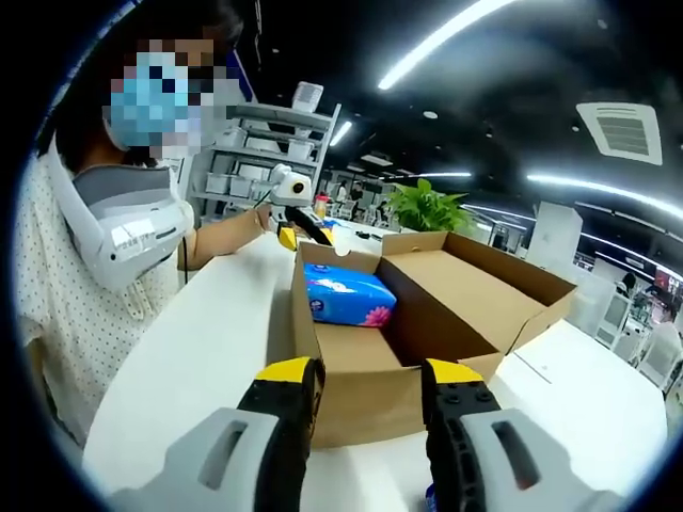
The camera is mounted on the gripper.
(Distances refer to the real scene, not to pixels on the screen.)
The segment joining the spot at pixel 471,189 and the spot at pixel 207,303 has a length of 5.78 m.
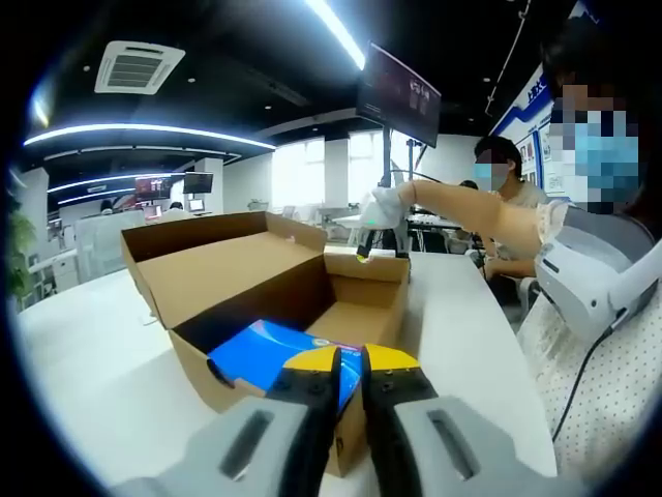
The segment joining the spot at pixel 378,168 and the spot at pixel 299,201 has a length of 2.00 m.
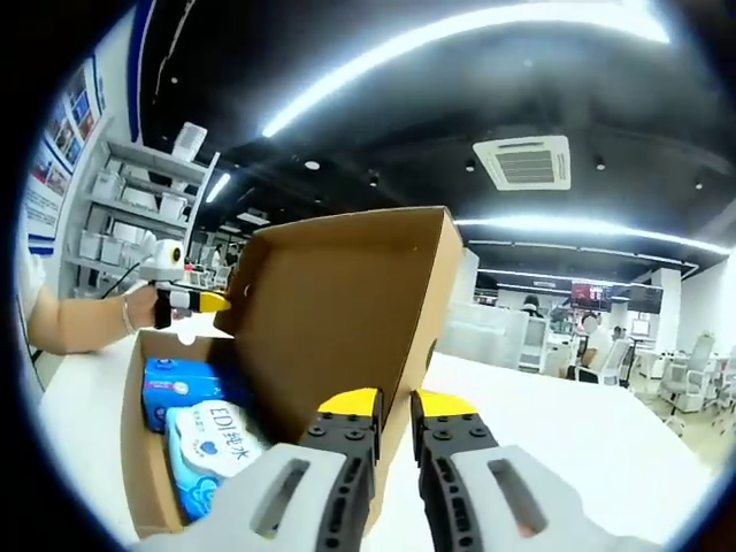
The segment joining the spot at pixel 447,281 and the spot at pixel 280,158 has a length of 3.74 m.
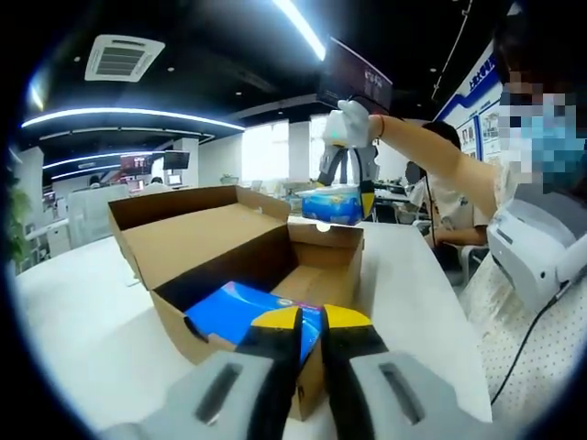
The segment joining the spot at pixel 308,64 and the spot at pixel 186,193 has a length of 3.17 m.
